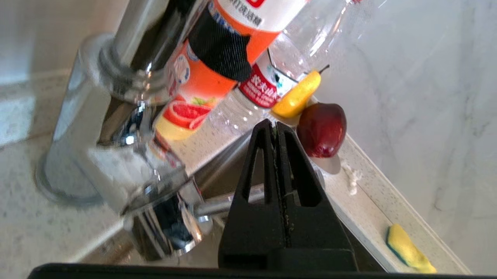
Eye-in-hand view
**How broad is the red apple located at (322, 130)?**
Around 7.3 centimetres

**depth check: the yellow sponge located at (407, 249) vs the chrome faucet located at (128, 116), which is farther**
The yellow sponge

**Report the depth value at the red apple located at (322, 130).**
Around 36.5 centimetres

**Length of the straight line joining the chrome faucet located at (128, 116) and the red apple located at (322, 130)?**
Around 29.8 centimetres

